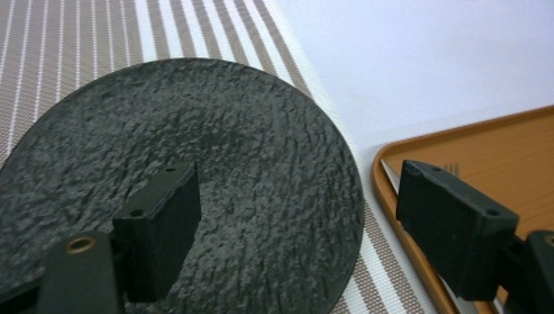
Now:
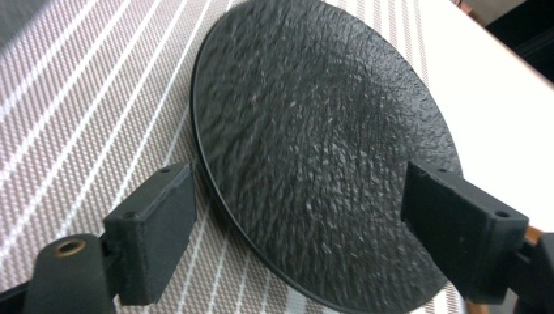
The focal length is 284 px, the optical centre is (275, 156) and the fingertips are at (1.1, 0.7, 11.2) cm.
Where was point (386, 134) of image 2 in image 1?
[247, 147]
